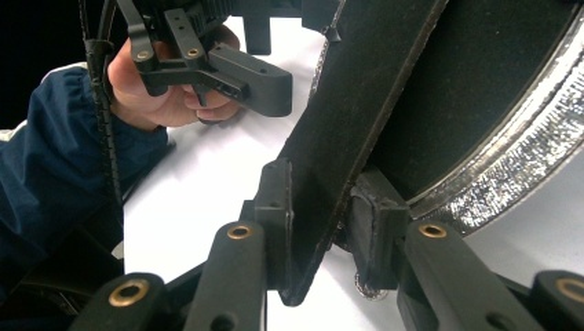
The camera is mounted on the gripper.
Operator: how much further back is the spot at pixel (238, 64) compared to the flat black stand strip at (358, 116)
[m] A rough figure will do. Reply in plain English.
Robot: I'd say 0.04 m.
Operator: Work out how far the spot at pixel (190, 101) is from the camera's viewpoint. [m] A rough figure will do. Reply in plain English.
Robot: Estimated at 0.23 m.
Operator: Next: the spot at pixel (87, 144) or the spot at pixel (405, 168), which is closer to the camera? Reply in plain English.
Robot: The spot at pixel (405, 168) is closest.
Operator: What's the z-distance of the spot at pixel (313, 222) from the camera in m? A rough figure will do. Reply in plain English.
Robot: About 0.09 m.
Operator: What's the distance to the spot at pixel (390, 312) from the camera position in m? A rough figure will do. Reply in plain English.
Robot: Somewhere near 0.11 m.
Operator: How far away does the spot at pixel (332, 315) sit from the point where this was shot in m? A rough figure will do. Reply in plain English.
Robot: The spot at pixel (332, 315) sits about 0.12 m away.
Operator: What's the distance between the flat black stand strip at (358, 116) and the spot at pixel (390, 312) in m? A rough figure will do. Reply in plain English.
Robot: That's roughly 0.07 m.
Operator: How far is the spot at pixel (87, 144) away from the spot at pixel (238, 64) in m? A rough figure will do. Reply in plain English.
Robot: About 0.20 m, straight-line.
